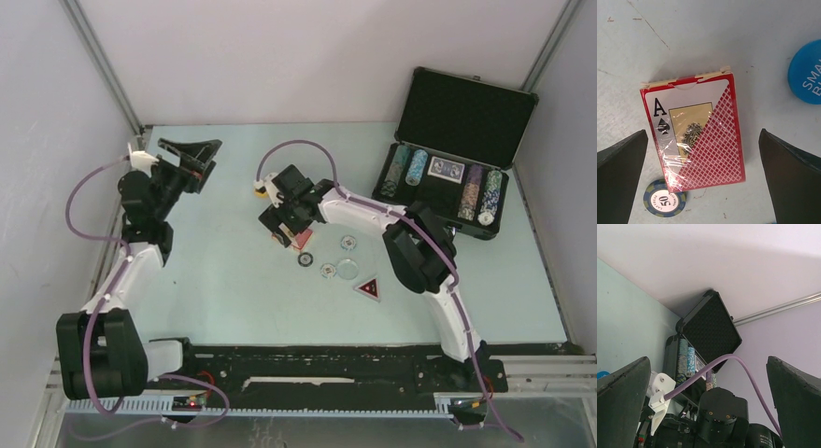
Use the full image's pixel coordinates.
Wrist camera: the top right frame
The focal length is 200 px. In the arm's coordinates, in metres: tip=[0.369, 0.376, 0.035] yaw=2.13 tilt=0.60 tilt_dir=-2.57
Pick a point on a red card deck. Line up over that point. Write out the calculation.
Red card deck: pixel (691, 126)
Going straight down, the gripper lands at: (702, 134)
Offset right in the picture ≈ -0.007 m
Offset up in the picture ≈ 0.007 m
Picture right, in the arm's axes = (cos(yaw), sin(yaw)) = (cos(2.13), sin(2.13)) = (-0.531, 0.848)
Picture up, in the arm's axes = (-sin(yaw), cos(yaw)) = (-0.848, -0.531)
Move = offset right × picture right + offset up × picture up = -0.007 × (-0.531, 0.848) + 0.007 × (-0.848, -0.531) = (-0.002, -0.010) m
Goal = tip + move = (0.369, 0.376) + (-0.002, -0.010) = (0.367, 0.366) m
Length of the move = √((-0.002)² + (-0.010)²) = 0.010 m
Lined up before moving (within 0.02 m)? 0.010 < 0.02, so yes
